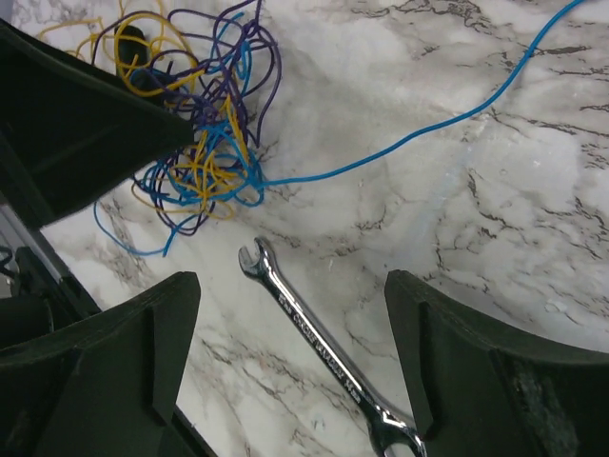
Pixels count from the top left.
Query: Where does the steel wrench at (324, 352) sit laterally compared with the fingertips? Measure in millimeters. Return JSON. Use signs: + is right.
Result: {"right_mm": 15}
